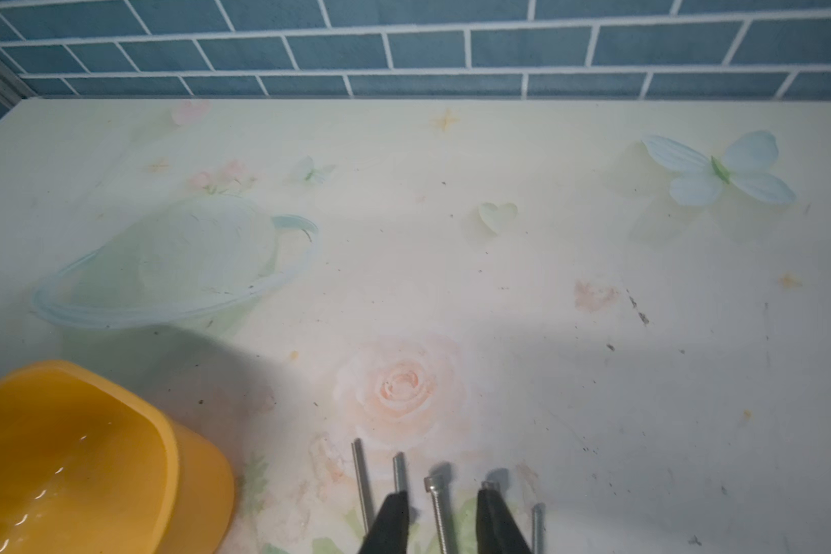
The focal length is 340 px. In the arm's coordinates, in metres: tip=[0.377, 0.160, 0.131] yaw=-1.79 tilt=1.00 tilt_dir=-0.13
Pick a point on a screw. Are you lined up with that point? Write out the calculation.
Screw: pixel (433, 481)
Where the gripper would land, going straight down: (463, 516)
Offset right in the image ≈ -0.016 m
Offset up in the image ≈ 0.016 m
Image right, in the arm's axes = (cos(yaw), sin(yaw)) = (cos(-1.79), sin(-1.79)) = (-0.217, -0.976)
Image up, in the arm's axes = (-sin(yaw), cos(yaw)) = (0.976, -0.217)
Move = offset right * image right + offset up * image up = -0.016 * (-0.217, -0.976) + 0.016 * (0.976, -0.217) = (0.019, 0.012) m
Target = tip + move = (0.377, 0.160) + (0.019, 0.012) = (0.396, 0.172) m
Distance to move = sqrt(0.019^2 + 0.012^2) = 0.022 m
Lined up (within 0.02 m)? 0.022 >= 0.02, so no
